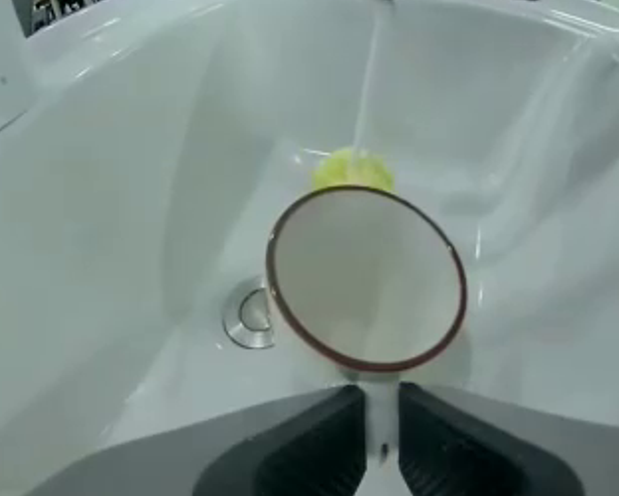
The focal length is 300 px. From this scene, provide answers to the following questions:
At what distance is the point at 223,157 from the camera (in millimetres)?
253

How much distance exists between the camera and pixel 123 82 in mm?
170

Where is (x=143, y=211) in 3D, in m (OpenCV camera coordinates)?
(-0.114, -0.025, 0.200)

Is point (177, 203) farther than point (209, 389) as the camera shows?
Yes

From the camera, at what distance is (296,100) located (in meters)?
0.26

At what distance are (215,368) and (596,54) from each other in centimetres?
34.7

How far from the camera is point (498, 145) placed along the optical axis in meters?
0.21

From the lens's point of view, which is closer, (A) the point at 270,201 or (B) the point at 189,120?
(B) the point at 189,120

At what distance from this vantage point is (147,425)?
0.17 m

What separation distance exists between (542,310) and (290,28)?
0.947ft

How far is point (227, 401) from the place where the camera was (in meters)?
0.19

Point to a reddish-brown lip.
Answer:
(366, 280)

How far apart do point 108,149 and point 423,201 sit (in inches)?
9.30

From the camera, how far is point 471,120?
0.21 meters

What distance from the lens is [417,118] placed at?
22.8 centimetres

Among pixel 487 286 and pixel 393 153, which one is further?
pixel 393 153

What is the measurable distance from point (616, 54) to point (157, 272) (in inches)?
14.08

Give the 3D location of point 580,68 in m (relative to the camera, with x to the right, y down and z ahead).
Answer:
(0.183, -0.131, 0.136)
